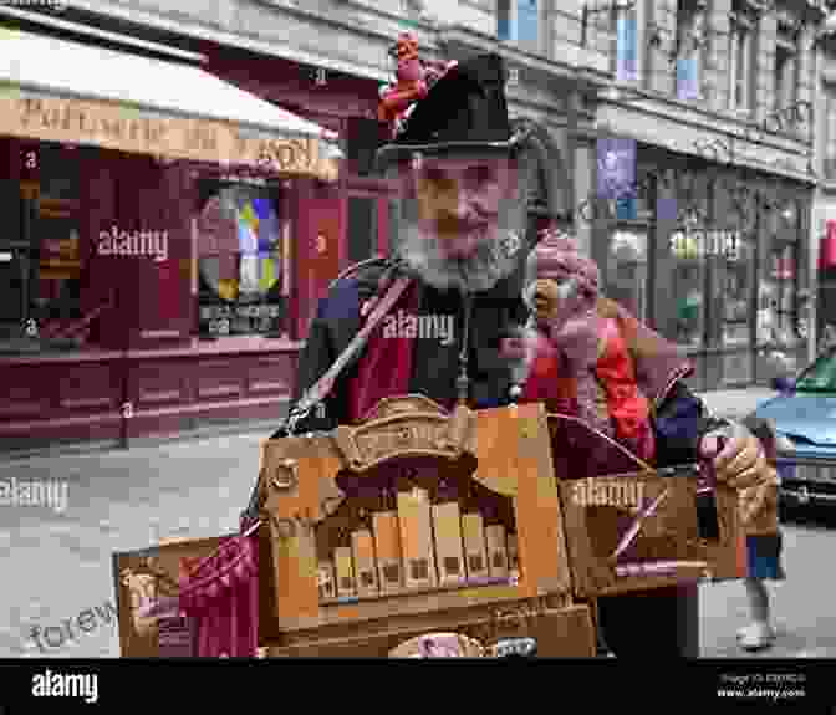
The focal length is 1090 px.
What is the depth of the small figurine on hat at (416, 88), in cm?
180.9
